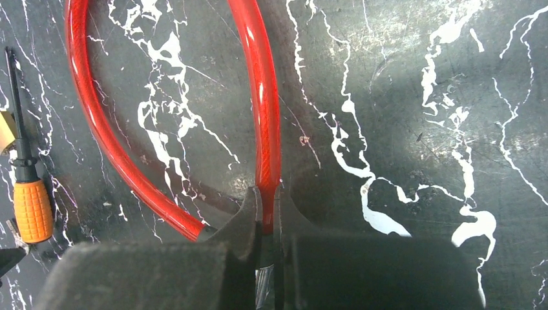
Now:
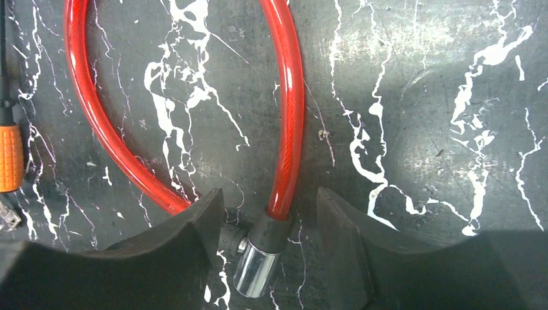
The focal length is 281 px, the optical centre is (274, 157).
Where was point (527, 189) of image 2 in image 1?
[515, 158]
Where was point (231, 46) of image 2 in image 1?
[205, 74]
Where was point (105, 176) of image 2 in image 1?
[121, 213]
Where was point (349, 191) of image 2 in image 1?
[340, 190]
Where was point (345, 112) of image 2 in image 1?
[320, 115]
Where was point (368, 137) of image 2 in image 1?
[346, 135]
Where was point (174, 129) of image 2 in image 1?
[171, 159]
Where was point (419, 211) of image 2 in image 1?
[412, 199]
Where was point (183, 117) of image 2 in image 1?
[177, 147]
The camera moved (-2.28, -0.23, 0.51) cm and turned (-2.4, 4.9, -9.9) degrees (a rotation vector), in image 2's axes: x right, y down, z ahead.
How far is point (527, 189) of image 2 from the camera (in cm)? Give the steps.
Same point in image 1: (515, 158)
Lens distortion: small
Corrected for the turn = (515, 158) rotated by (2.4, -4.9, 9.9) degrees = (473, 183)
Parallax in x = 473 - 527 = -54 px
Pixels from centre = 473 - 274 = 199 px
Depth = (focal length * move right - pixels from centre * move ahead) / parallax = (281 * (-2.28) - 199 * 0.51) / (-54) = (-640.68 - 101.49) / (-54) = -742.17 / (-54) = 13.7 cm
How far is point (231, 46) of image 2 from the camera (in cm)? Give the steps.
Same point in image 1: (205, 74)
Lens distortion: small
Corrected for the turn = (205, 74) rotated by (2.4, -4.9, 9.9) degrees = (195, 46)
Parallax in x = 195 - 231 = -36 px
Pixels from centre = 195 - 274 = -79 px
Depth = (focal length * move right - pixels from centre * move ahead) / parallax = (281 * (-2.28) - (-79) * 0.51) / (-36) = (-640.68 - (-40.29)) / (-36) = -600.39 / (-36) = 16.7 cm
